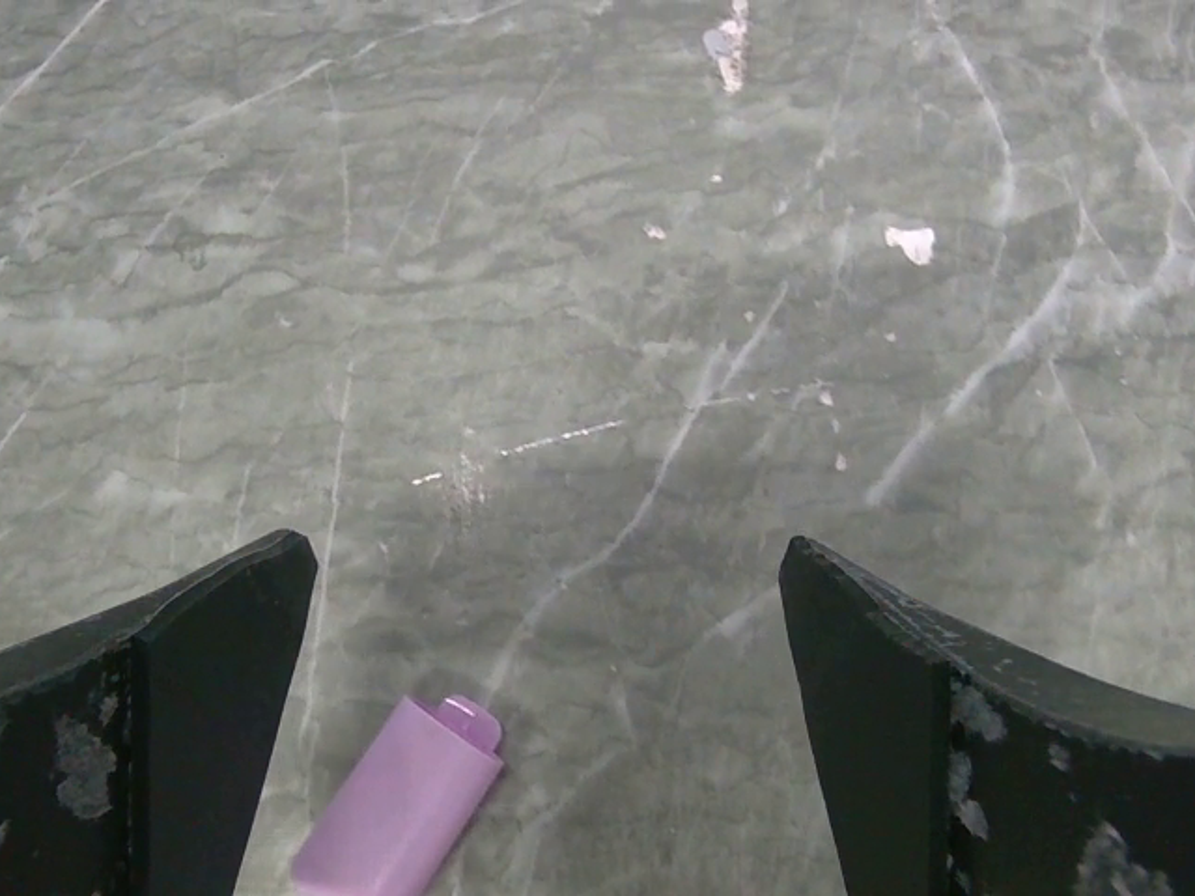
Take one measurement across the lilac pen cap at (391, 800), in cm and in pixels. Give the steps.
Physical span: about 2.3 cm
Endpoints: (350, 775), (455, 840)
Apparent span = sqrt((455 - 350)^2 + (840 - 775)^2) = 123 px
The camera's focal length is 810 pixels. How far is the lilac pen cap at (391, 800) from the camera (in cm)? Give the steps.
Depth = focal length * physical span / apparent span = 810 * 2.3 / 123 = 15.1 cm
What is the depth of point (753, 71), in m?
0.22
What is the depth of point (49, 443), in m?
0.20
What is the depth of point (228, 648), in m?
0.11
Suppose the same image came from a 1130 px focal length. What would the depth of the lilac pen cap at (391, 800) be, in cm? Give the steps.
Depth = focal length * physical span / apparent span = 1130 * 2.3 / 123 = 21.1 cm
